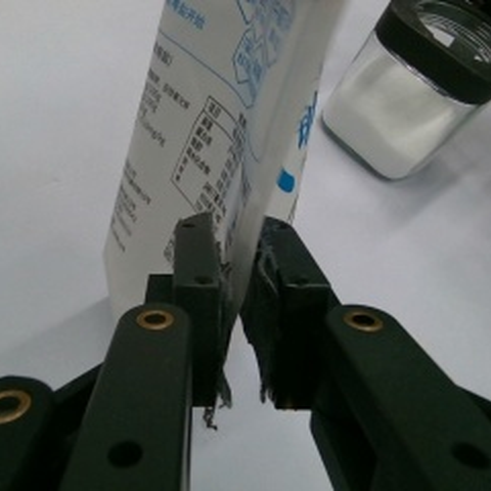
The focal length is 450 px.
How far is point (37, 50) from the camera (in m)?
0.266
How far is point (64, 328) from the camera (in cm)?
17.8
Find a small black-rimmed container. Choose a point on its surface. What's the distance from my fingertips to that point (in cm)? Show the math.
Where the fingertips would meet: pixel (225, 253), depth ≈ 11.2 cm
Small black-rimmed container: pixel (440, 56), depth ≈ 21.9 cm
Ahead = object depth − fingertip depth = 21.9 − 11.2 = 10.7 cm
Right of the fingertips ≈ 11.6 cm
Down from the fingertips ≈ -9.6 cm
Total distance = √(ahead² + right² + down²) = √(10.7² + 11.6² + (-9.6)²) = 18.5 cm
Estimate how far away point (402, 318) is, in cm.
22.5
